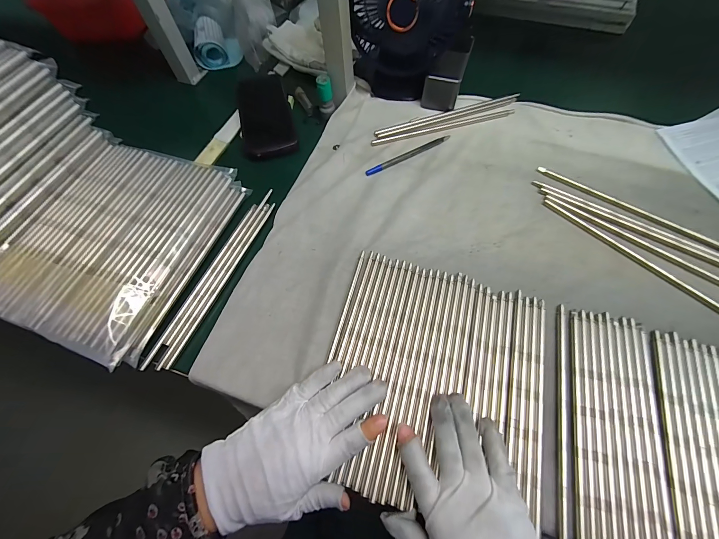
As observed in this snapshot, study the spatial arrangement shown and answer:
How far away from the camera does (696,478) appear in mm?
250

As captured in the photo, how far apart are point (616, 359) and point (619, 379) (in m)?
0.02

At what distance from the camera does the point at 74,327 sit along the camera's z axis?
294 millimetres

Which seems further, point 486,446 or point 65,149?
point 65,149

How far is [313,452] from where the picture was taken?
252mm

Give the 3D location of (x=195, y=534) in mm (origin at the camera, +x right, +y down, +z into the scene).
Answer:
(-120, 193, 221)

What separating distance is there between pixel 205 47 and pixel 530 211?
614mm

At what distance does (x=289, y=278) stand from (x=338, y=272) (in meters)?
0.06

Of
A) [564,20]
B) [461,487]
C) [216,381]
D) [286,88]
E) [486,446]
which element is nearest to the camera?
[461,487]

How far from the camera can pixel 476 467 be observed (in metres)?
0.24

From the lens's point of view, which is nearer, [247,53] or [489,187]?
[489,187]

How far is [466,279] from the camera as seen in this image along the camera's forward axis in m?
0.34

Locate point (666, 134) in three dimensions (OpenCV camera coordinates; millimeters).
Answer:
(439, -194, 435)

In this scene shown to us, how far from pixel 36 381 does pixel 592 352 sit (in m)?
1.88

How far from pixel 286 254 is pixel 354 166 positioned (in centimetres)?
16.3

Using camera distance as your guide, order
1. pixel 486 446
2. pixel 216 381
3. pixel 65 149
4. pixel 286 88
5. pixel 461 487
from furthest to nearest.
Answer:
pixel 286 88
pixel 65 149
pixel 216 381
pixel 486 446
pixel 461 487

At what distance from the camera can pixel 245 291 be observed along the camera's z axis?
0.35m

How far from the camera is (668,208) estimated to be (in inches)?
15.28

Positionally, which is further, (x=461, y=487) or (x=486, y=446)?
(x=486, y=446)

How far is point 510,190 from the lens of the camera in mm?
402

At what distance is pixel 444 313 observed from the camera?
32.5 cm

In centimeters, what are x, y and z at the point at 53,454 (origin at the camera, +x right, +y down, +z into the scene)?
(-137.8, 83.3, 136.7)

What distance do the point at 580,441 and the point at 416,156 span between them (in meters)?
0.38
